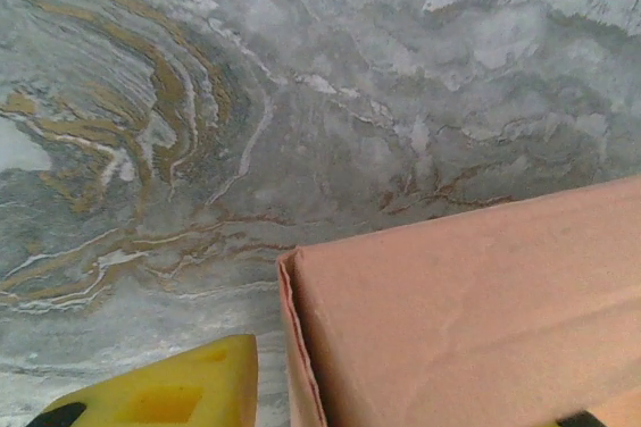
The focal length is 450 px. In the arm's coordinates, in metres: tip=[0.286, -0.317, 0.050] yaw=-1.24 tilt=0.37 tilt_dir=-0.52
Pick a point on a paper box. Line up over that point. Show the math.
Paper box: pixel (446, 336)
Spot straight below the gripper: (276, 295)
Gap right in the image ≈ 0.013 m
Gap up in the image ≈ 0.018 m (as if seen from straight overhead; perspective puts the point's pixel below the landing spot)
Image right, in the arm's axes = (cos(yaw), sin(yaw)) = (cos(-1.24), sin(-1.24)) = (0.325, -0.946)
Image up, in the arm's axes = (-sin(yaw), cos(yaw)) = (0.946, 0.325)
Move = gap right × image right + gap up × image up = 0.013 × (0.325, -0.946) + 0.018 × (0.946, 0.325) = (0.021, -0.006) m
New position = tip + move = (0.286, -0.317) + (0.021, -0.006) = (0.307, -0.323) m
Length of the move = √(0.021² + (-0.006)²) = 0.022 m
Already lined up (within 0.02 m)? 0.022 ≥ 0.02, so no
